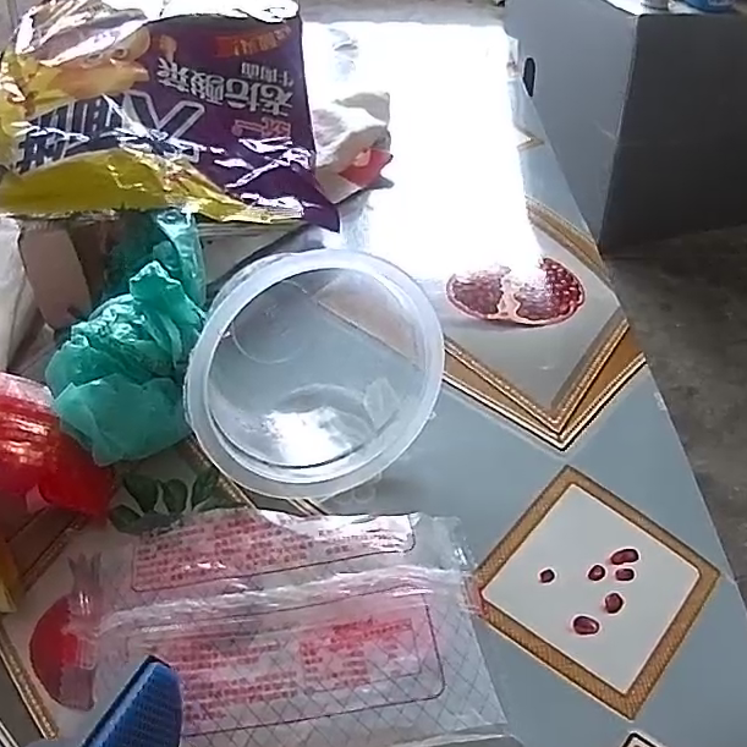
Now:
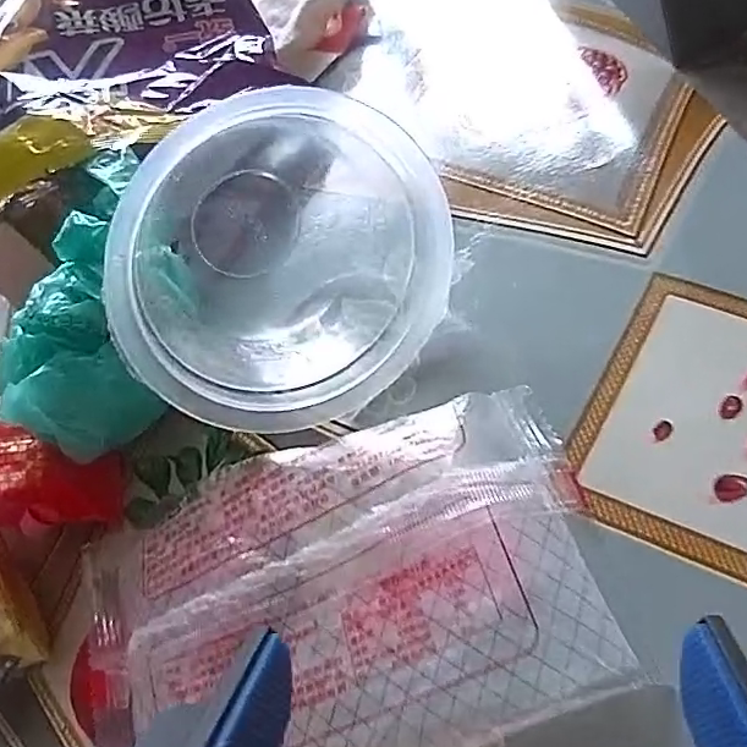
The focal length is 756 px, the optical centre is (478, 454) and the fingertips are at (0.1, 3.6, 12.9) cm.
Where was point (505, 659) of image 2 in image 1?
[418, 698]
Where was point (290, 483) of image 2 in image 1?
[276, 537]
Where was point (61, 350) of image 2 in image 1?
[117, 372]
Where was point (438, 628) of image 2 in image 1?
[373, 667]
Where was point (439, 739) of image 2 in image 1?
[355, 743]
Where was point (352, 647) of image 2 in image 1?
[305, 666]
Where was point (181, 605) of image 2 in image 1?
[165, 603]
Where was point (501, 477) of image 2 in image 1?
[435, 577]
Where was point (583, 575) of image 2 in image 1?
[478, 656]
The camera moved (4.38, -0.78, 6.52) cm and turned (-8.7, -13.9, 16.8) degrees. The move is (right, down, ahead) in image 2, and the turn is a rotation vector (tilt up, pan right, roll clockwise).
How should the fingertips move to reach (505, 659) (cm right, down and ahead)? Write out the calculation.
In image 1: (418, 698)
Lens distortion: small
Corrected for the turn = (418, 698) rotated by (8.7, 13.9, -16.8) degrees = (655, 561)
Parallax in x = 655 - 505 = 150 px
Pixels from centre = 655 - 478 = 177 px
Depth = (focal length * move right - pixels from centre * move ahead) / parallax = (756 * 4.38 - 177 * 6.52) / 150 = (3311.28 - 1154.04) / 150 = 2157.24 / 150 = 14.4 cm
Right of the camera = (x - centre x) * depth / focal length = (505 - 478) * 14.4 / 756 = 0.5 cm
Down from the camera = (y - centre y) * depth / focal length = (659 - 454) * 14.4 / 756 = 3.9 cm
Offset = (right, down, depth) - fingertips = (0.5, 3.9, 14.4) - (0.1, 3.6, 12.9) = (0.4, 0.3, 1.5) cm
Would the fingertips close on that exact spot? maybe
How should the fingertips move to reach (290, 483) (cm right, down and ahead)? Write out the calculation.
In image 1: (276, 537)
Lens distortion: small
Corrected for the turn = (276, 537) rotated by (8.7, 13.9, -16.8) degrees = (477, 449)
Parallax in x = 477 - 290 = 187 px
Pixels from centre = 477 - 478 = -1 px
Depth = (focal length * move right - pixels from centre * move ahead) / parallax = (756 * 4.38 - (-1) * 6.52) / 187 = (3311.28 - (-6.52)) / 187 = 3317.8 / 187 = 17.7 cm
Right of the camera = (x - centre x) * depth / focal length = (290 - 478) * 17.7 / 756 = -4.4 cm
Down from the camera = (y - centre y) * depth / focal length = (483 - 454) * 17.7 / 756 = 0.7 cm
Offset = (right, down, depth) - fingertips = (-4.4, 0.7, 17.7) - (0.1, 3.6, 12.9) = (-4.5, -2.9, 4.8) cm
Would the fingertips close on that exact spot? no
